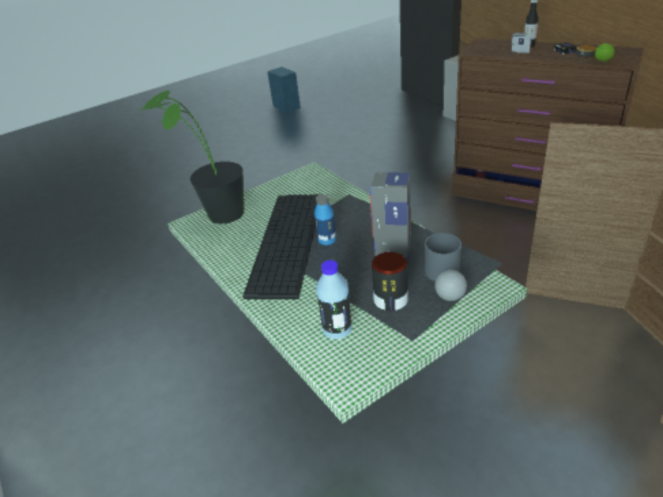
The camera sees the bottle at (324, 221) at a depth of 4.4 ft.
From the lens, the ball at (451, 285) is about 3.7 ft away.
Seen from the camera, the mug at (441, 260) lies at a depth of 3.9 ft.
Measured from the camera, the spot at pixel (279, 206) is 5.0 ft away.
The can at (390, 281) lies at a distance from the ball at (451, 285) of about 0.4 ft.
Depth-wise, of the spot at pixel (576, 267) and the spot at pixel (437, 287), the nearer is the spot at pixel (437, 287).
